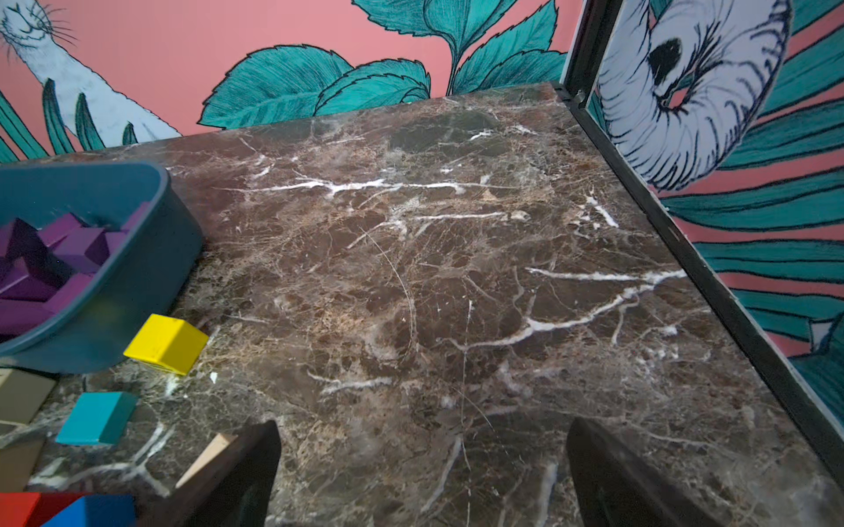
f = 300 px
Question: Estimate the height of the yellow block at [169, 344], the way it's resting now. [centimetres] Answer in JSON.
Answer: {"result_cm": 3.0}

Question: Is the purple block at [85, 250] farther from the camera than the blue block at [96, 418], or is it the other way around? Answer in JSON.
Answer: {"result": "purple block"}

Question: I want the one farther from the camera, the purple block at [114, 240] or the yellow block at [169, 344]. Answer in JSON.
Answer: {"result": "purple block"}

